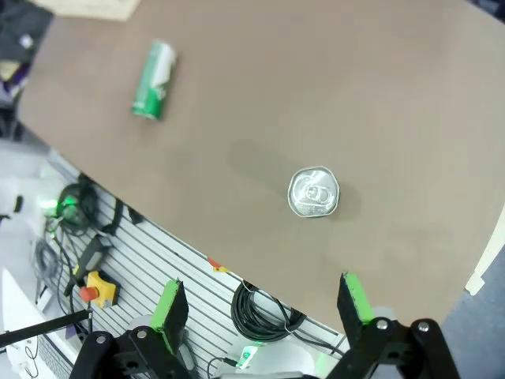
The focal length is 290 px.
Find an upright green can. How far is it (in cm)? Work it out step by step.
Pixel: (314, 190)
Edge pixels: (287, 192), (339, 192)
Apparent size = 339 − 287 = 52 px
Physical size ≈ 4.9 cm
Depth = focal length × physical size / apparent size = 290 × 4.9 / 52 = 27.3 cm
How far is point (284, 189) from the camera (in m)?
0.40
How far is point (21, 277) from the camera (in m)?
0.75
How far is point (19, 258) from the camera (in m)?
0.82
